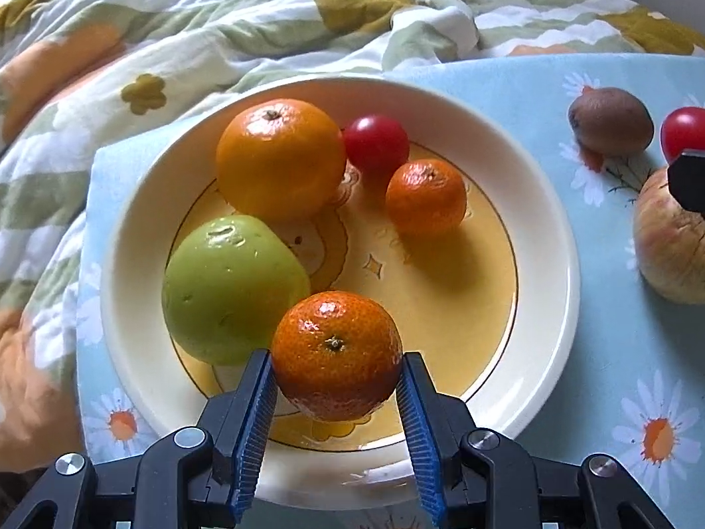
The arm must reach the tomato at <375, 140>, starting from the green apple; which direction across the image is that, left or right?
Answer: right
If the photo were cut along a vertical line running between the tomato at <375, 140> and the green apple, which piece would hold the tomato at <375, 140>, the left or right one?
Answer: right
To shove the cream plate at <486, 302> toward the middle of the image, which side of it do you press on, left or right?
Answer: right
If the daisy-print cloth at <666, 410> were knocked straight sideways toward the farther of the photo's left and right edges, which edge would it head for, left or right?
Answer: left
